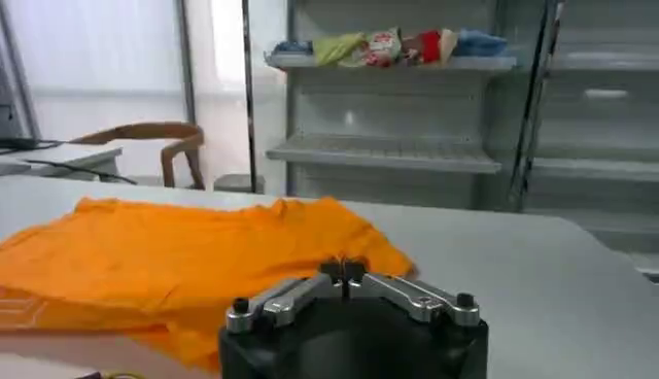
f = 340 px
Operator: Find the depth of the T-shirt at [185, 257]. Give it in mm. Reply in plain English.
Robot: The T-shirt at [185, 257] lies at roughly 441 millimetres from the camera.
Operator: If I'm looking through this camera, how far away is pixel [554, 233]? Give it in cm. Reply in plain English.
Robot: The distance between the lens and pixel [554, 233] is 53.8 centimetres.
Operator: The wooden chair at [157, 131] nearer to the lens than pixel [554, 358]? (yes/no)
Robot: no
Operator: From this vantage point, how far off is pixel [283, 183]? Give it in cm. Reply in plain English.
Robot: Pixel [283, 183] has a depth from the camera of 162.8 centimetres.
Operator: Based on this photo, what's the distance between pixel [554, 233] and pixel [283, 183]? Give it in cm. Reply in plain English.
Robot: The distance of pixel [554, 233] from pixel [283, 183] is about 124.5 centimetres.
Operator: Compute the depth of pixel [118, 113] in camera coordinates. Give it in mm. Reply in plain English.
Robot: Pixel [118, 113] appears at a camera distance of 2183 millimetres.
